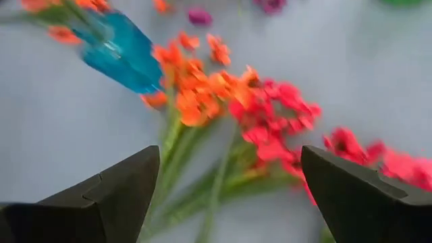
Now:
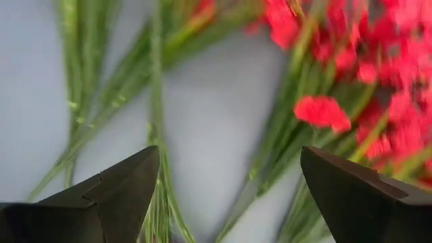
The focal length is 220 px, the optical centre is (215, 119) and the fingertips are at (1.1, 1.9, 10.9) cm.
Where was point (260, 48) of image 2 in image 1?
[300, 207]
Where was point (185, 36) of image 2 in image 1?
[241, 181]
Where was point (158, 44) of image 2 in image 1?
[219, 184]
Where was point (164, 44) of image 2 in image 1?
[224, 183]
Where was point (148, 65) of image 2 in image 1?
[209, 196]
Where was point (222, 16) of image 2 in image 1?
[271, 175]
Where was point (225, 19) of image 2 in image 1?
[273, 176]
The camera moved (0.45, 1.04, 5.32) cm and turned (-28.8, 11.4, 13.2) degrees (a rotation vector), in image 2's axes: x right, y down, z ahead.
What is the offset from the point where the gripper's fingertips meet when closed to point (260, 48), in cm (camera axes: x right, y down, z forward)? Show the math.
Match in image 1: (300, 207)
Lens distortion: small
With the camera's turn undone = (300, 207) rotated by (28.8, -11.4, -13.2) degrees = (253, 76)
Shift in y = 76 - 48 = 28 px
Pixels from centre = 76 - 119 = -43 px
Depth = (focal length · move down - pixels from centre · move ahead) / shift = (220 · 1.04 - (-43) · 5.32) / 28 = (228.8 - (-228.76)) / 28 = 457.56 / 28 = 16.3 cm
Right of the camera = (x - centre x) · depth / focal length = (260 - 215) · 16.3 / 220 = 3.3 cm
Down from the camera = (y - centre y) · depth / focal length = (48 - 119) · 16.3 / 220 = -5.3 cm
Offset = (right, down, depth) - fingertips = (3.3, -5.3, 16.3) - (1.1, 1.9, 10.9) = (2.2, -7.2, 5.4) cm
Is that point where the fingertips would close? no
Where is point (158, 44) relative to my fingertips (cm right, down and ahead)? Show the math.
Match in image 1: (219, 184)
Lens distortion: small
With the camera's turn undone = (219, 184) rotated by (28.8, -11.4, -13.2) degrees = (176, 74)
Shift in y = 74 - 44 = 30 px
Pixels from centre = 74 - 119 = -45 px
Depth = (focal length · move down - pixels from centre · move ahead) / shift = (220 · 1.04 - (-45) · 5.32) / 30 = (228.8 - (-239.4)) / 30 = 468.2 / 30 = 15.6 cm
Right of the camera = (x - centre x) · depth / focal length = (158 - 215) · 15.6 / 220 = -4.0 cm
Down from the camera = (y - centre y) · depth / focal length = (44 - 119) · 15.6 / 220 = -5.3 cm
Offset = (right, down, depth) - fingertips = (-4.0, -5.3, 15.6) - (1.1, 1.9, 10.9) = (-5.1, -7.2, 4.7) cm
Is that point where the fingertips would close? no
